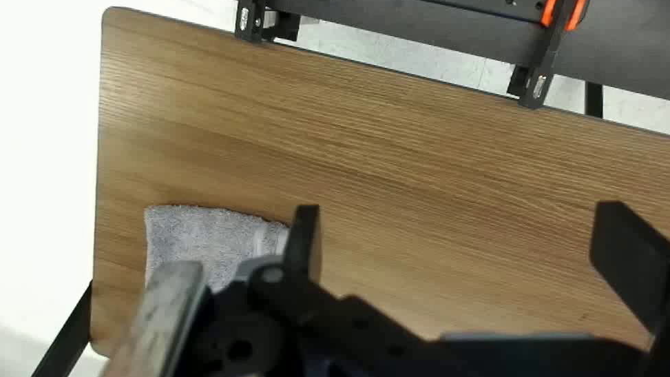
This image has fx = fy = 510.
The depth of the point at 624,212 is 14 cm.
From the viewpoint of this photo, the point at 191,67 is 53 cm away.
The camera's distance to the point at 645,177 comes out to 44 cm.
